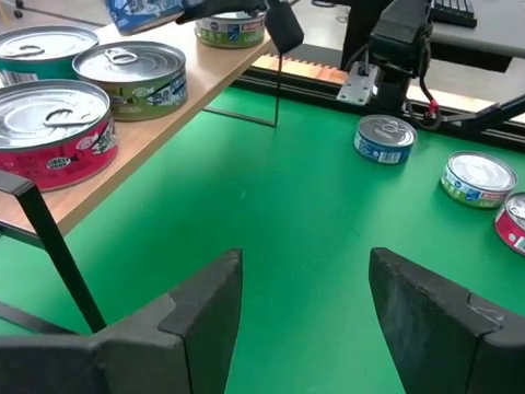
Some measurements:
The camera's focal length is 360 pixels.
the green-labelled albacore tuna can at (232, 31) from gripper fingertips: 0.350 meters.
